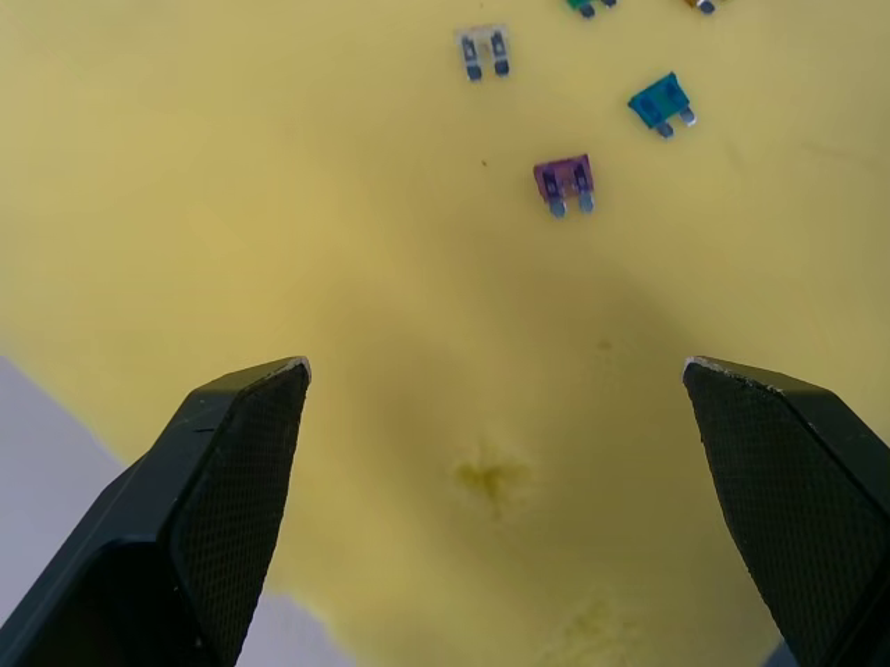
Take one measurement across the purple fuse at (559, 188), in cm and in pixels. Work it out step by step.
True span ~ 1.7 cm
Endpoints: (540, 193), (592, 182)
Span in the image = sqrt((592 - 540)**2 + (193 - 182)**2) = 53 px
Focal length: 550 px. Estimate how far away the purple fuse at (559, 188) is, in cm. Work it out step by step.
Distance from the camera = focal length * true span / span in the image = 550 * 1.7 / 53 = 17.6 cm
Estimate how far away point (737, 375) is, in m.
0.087
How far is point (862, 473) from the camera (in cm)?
6.2
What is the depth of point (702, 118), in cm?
18.3
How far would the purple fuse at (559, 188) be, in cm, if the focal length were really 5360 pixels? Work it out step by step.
Distance from the camera = focal length * true span / span in the image = 5360 * 1.7 / 53 = 171.9 cm
